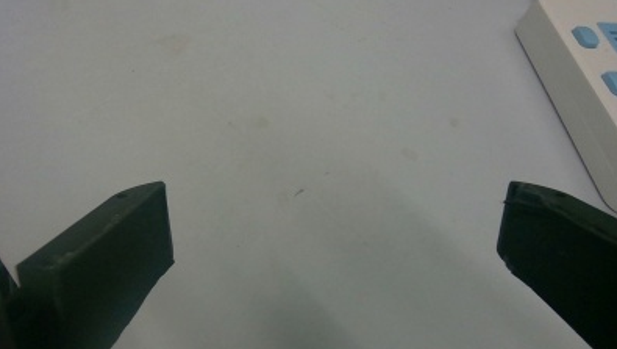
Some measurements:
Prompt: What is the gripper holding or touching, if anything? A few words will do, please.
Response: Nothing that can be seen

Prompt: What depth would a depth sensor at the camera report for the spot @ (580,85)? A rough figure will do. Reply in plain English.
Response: 211 millimeters or so.

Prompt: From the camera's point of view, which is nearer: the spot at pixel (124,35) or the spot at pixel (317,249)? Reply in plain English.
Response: the spot at pixel (317,249)

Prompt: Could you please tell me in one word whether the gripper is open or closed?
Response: Open

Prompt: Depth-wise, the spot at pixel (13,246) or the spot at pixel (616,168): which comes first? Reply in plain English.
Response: Looks like the spot at pixel (13,246).

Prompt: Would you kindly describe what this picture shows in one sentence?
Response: Two dark gripper fingers are spread apart over a pale grey surface with a few faint marks, and part of a cream-coloured object with blue button-like shapes is visible at the top right.

